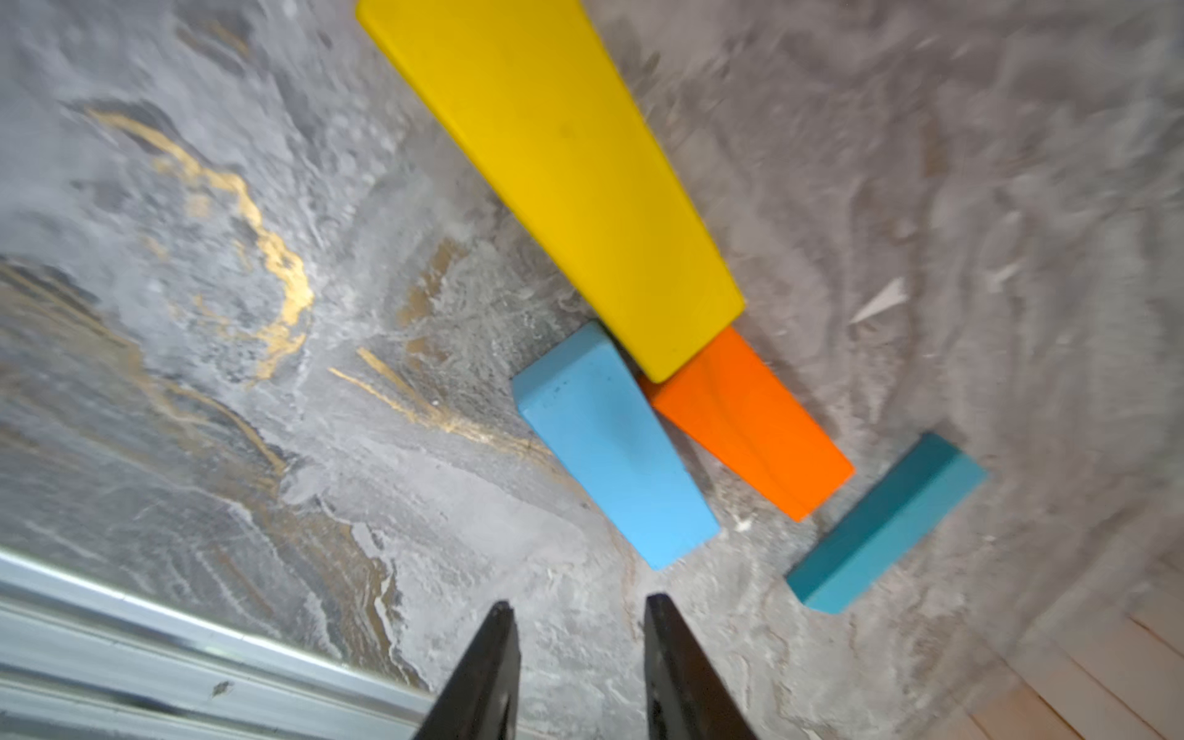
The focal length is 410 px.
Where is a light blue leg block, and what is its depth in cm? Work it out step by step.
Location: (581, 402)
Opposite edges: (575, 478), (659, 424)
Apparent size = √((659 - 575)² + (478 - 424)²) = 100 px
Real size ≈ 2.7 cm
Distance from the camera = focal length × real size / apparent size = 410 × 2.7 / 100 = 11.1 cm
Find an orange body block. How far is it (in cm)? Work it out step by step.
Location: (725, 399)
Opposite edges: (715, 455), (788, 391)
Apparent size = √((788 - 715)² + (455 - 391)²) = 97 px
Real size ≈ 2.8 cm
Distance from the camera = focal length × real size / apparent size = 410 × 2.8 / 97 = 11.8 cm
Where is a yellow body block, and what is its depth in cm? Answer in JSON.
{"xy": [507, 65], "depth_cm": 6.8}
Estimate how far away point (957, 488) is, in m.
0.173
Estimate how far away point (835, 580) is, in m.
0.184
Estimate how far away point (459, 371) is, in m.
0.108
